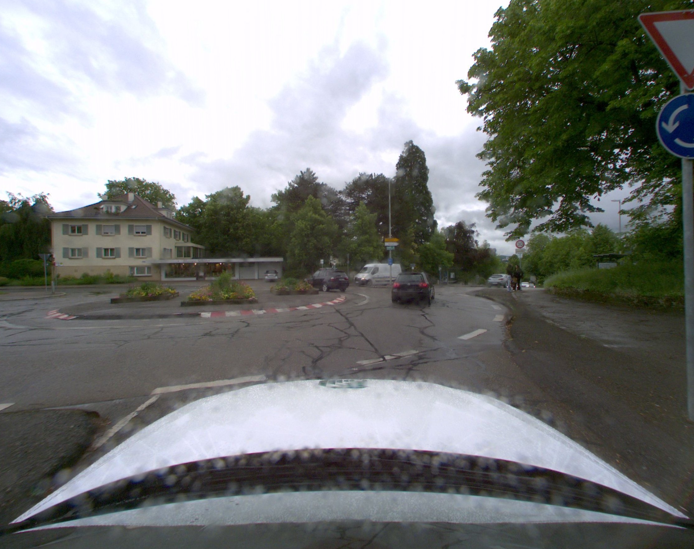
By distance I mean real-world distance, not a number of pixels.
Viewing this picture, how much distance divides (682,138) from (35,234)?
59554 mm

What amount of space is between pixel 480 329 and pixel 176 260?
4313 centimetres

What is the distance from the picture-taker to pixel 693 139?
2.82 meters

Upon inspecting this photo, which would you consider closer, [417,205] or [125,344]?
[125,344]

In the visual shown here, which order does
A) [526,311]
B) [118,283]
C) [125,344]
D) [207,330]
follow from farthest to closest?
[118,283]
[526,311]
[207,330]
[125,344]

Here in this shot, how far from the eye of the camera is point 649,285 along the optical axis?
9.98m

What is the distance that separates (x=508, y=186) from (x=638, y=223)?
1014 centimetres

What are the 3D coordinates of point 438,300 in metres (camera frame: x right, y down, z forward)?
(4.57, 1.25, 15.21)

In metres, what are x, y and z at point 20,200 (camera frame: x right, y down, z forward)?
(-46.37, -10.44, 41.07)

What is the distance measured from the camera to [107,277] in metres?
38.8

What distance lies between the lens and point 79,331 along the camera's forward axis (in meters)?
7.88

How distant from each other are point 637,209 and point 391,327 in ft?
55.4

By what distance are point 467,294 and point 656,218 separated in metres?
10.1

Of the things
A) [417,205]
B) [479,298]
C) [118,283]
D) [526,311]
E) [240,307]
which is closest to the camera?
[526,311]

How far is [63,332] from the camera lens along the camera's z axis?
7940 mm

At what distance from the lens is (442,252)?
49.9 m

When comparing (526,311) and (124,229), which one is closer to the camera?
(526,311)

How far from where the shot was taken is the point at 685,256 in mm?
11595

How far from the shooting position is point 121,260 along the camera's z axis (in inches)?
1625

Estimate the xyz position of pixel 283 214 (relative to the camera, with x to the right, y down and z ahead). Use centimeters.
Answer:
(-1110, -1030, 5197)

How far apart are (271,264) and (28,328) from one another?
122ft

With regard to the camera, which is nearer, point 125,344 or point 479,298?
point 125,344

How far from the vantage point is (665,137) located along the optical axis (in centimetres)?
283
